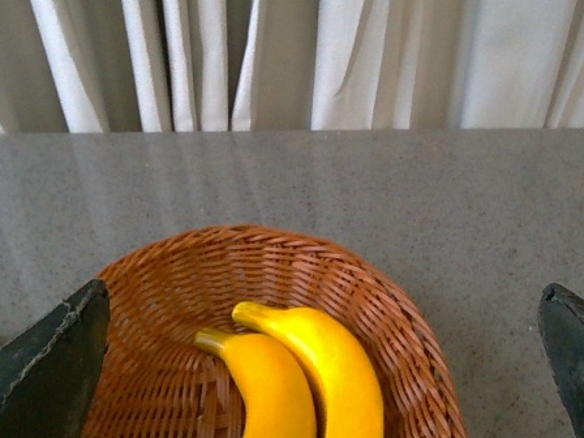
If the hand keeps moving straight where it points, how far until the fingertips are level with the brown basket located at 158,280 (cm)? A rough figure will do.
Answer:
20 cm
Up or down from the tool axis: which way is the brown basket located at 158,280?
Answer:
down
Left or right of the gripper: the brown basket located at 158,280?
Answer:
left
